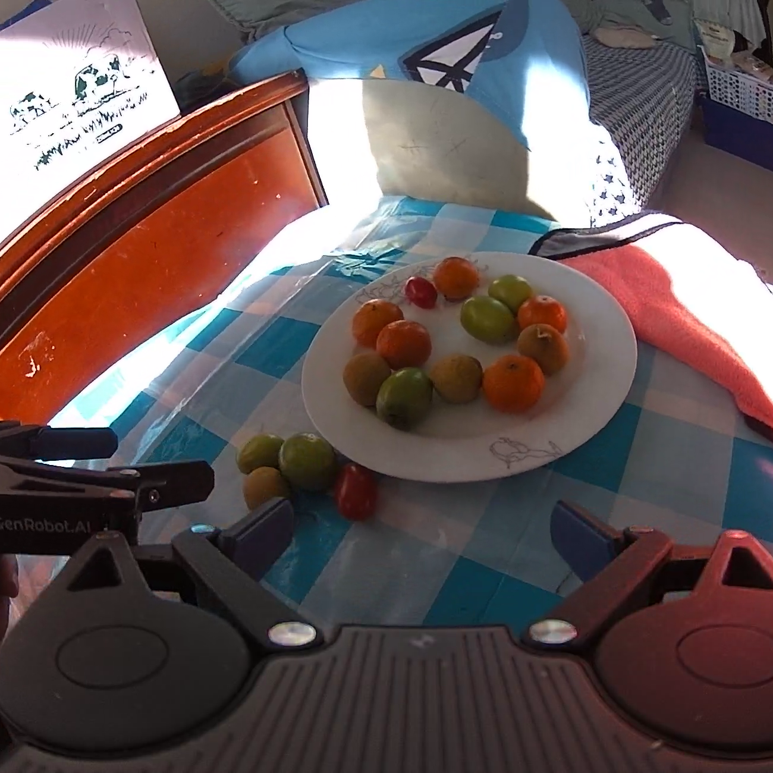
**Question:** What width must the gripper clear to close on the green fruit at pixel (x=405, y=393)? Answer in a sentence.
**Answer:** From the image, the width of the green fruit at pixel (x=405, y=393) is estimated at 2.8 cm.

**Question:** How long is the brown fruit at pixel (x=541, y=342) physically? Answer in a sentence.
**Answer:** End to end, the brown fruit at pixel (x=541, y=342) spans about 2.9 cm.

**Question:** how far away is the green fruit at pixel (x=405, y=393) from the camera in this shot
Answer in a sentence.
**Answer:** The green fruit at pixel (x=405, y=393) is at a depth of 22.6 cm.

